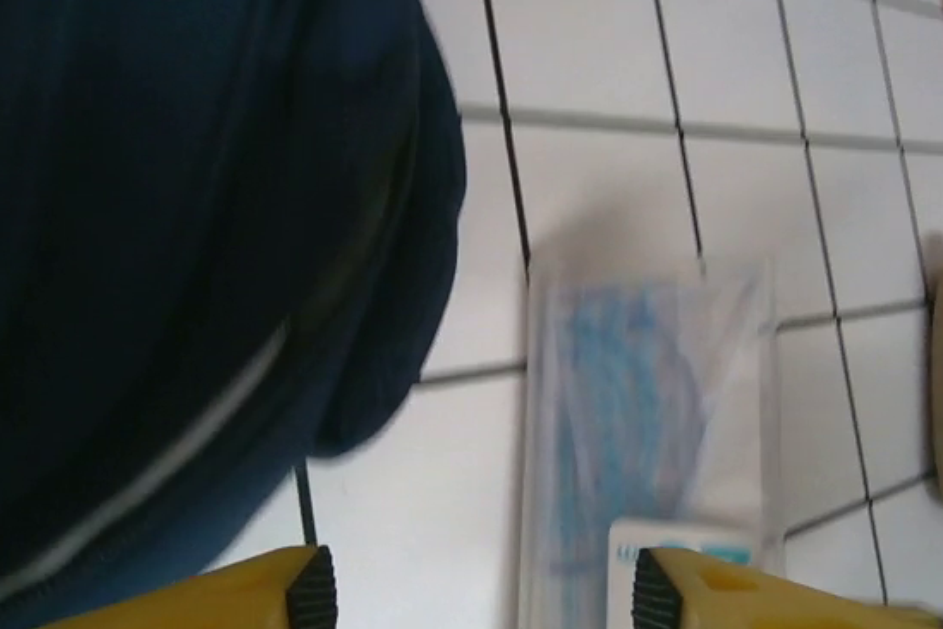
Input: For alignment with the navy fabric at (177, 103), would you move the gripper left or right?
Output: left
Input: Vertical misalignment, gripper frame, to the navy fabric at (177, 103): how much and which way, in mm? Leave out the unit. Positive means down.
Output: -53
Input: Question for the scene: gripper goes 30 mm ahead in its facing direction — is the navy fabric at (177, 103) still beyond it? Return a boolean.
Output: True
